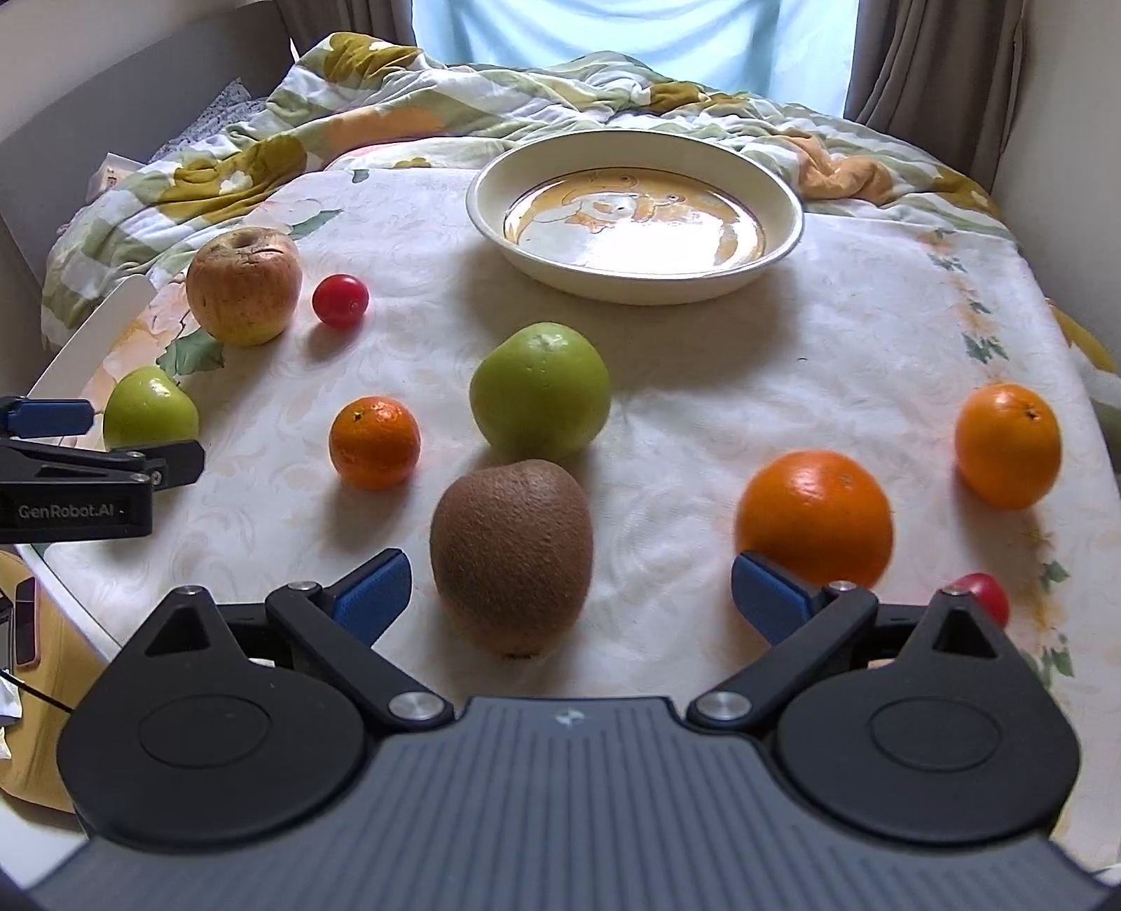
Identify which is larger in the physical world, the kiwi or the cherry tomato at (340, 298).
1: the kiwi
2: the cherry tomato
1: the kiwi
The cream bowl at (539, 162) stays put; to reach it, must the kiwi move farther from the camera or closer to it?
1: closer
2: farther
2: farther
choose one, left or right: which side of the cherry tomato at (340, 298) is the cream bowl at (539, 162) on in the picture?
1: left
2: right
2: right
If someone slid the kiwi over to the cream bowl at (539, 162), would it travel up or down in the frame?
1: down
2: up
2: up
